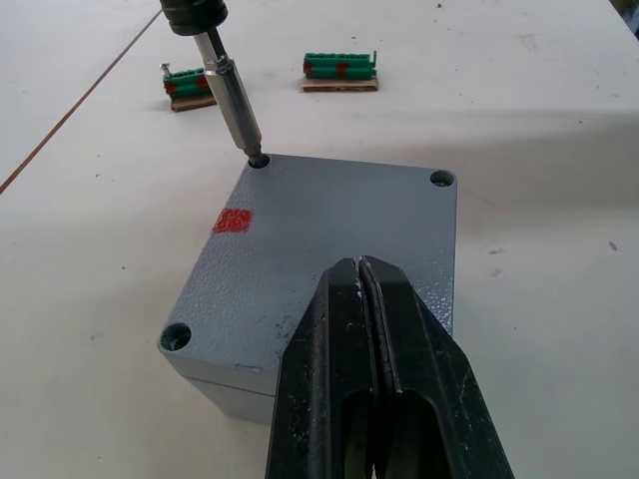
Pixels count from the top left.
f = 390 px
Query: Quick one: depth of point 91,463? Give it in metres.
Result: roughly 0.132 metres
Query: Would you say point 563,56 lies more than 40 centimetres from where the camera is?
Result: no
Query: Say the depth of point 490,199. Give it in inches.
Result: roughly 7.7 inches
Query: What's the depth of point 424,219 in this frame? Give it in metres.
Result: roughly 0.117 metres
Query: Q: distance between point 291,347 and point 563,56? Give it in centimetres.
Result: roughly 31.3 centimetres
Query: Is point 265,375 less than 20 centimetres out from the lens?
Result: yes
